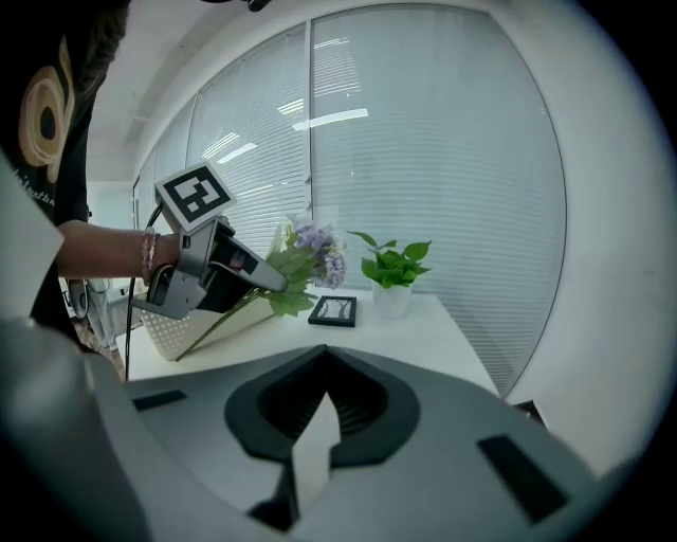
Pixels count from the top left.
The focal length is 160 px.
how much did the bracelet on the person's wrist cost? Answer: can't tell from a photo
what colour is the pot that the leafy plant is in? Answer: white
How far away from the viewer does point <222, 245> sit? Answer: 6.0 in
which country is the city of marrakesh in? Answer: morocco
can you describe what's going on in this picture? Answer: a person in a dark top is using a hand-held gripper with a black and white square marker on it, near a bunch of flowers over a white table. there's also a potted green plant and a small dark-framed item on the table, with big windows and blinds behind. another gripper fills the bottom of the view.
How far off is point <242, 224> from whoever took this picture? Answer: 28.7 in
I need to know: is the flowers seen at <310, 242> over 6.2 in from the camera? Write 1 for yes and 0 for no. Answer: 1
